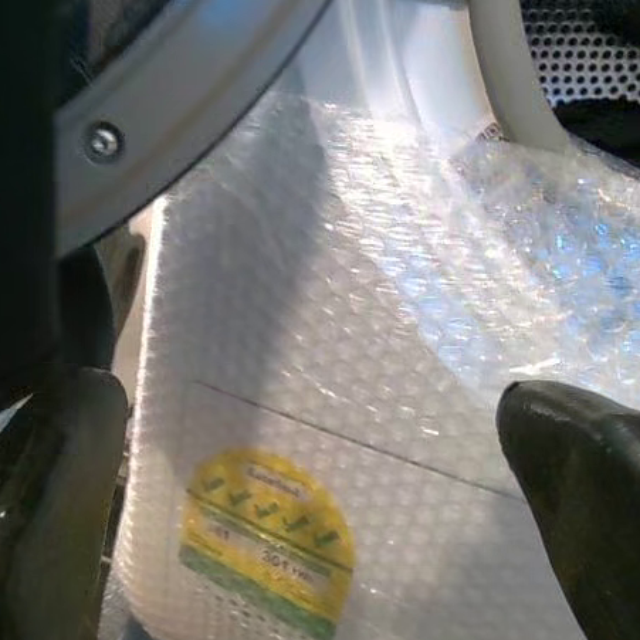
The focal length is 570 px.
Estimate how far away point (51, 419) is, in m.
0.076
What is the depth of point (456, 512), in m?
0.204
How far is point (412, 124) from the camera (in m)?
0.174
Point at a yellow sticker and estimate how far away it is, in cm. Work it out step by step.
Position in the image: (267, 535)
Edges: (189, 486), (353, 576)
Size in pixels = √((353 − 189)² + (576 − 486)²) = 187 px
Real size ≈ 8.2 cm
Depth = focal length × real size / size in pixels = 570 × 8.2 / 187 = 25.0 cm
